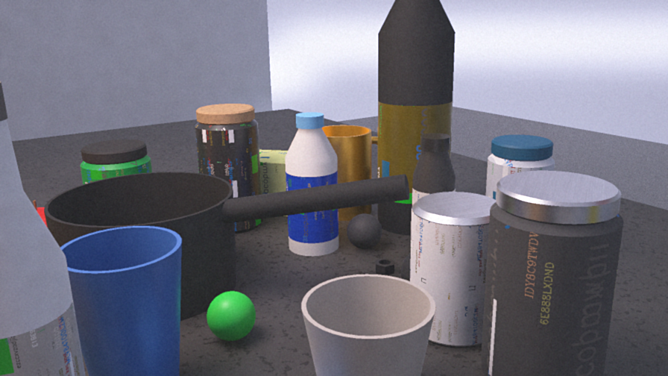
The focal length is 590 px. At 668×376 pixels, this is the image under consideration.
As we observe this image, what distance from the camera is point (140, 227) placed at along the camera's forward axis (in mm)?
429

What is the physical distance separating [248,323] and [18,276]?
224 millimetres

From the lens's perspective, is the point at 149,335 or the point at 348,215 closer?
the point at 149,335

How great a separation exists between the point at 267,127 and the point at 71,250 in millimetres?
979

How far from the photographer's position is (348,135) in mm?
800

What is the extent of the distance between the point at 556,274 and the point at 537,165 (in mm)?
228

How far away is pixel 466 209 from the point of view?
1.502 ft

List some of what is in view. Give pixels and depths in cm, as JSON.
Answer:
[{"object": "jar", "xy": [550, 274], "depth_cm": 36.5}, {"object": "nut", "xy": [385, 266], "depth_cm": 59.7}, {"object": "ball", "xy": [364, 231], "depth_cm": 64.5}]

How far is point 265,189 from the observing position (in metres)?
0.771

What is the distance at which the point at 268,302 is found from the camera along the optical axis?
0.550m

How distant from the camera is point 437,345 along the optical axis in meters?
0.474

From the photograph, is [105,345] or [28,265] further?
[105,345]

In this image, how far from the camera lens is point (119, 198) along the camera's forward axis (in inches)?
24.77

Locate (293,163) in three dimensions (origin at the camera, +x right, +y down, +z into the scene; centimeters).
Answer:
(-4.3, -2.7, 62.7)

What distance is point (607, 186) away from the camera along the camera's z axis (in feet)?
1.258

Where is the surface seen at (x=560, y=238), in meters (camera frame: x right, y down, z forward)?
(0.137, 0.030, 0.357)

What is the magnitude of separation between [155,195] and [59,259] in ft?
1.142

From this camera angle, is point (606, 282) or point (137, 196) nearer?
point (606, 282)
